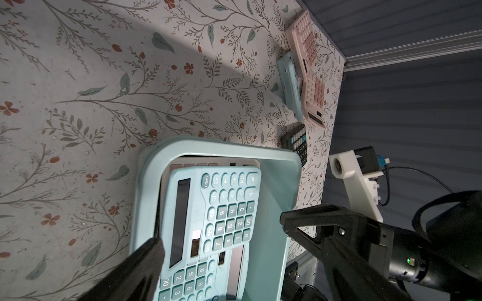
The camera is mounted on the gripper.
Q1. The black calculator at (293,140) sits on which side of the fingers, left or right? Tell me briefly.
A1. I'm going with right.

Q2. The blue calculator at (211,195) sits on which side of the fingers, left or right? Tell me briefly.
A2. I'm going with left.

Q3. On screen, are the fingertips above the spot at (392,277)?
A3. Yes.

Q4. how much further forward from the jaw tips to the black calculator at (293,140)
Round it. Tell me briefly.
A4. 35 cm or so.

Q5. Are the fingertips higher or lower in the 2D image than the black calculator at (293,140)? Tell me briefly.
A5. In the 2D image, the fingertips appear lower than the black calculator at (293,140).

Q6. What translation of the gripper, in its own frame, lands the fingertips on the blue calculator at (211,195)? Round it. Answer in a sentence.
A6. Move the gripper 4 cm left, 6 cm down and 11 cm forward.

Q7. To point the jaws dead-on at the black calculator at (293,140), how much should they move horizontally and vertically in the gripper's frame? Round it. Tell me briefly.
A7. Move the gripper 14 cm right and 9 cm down.

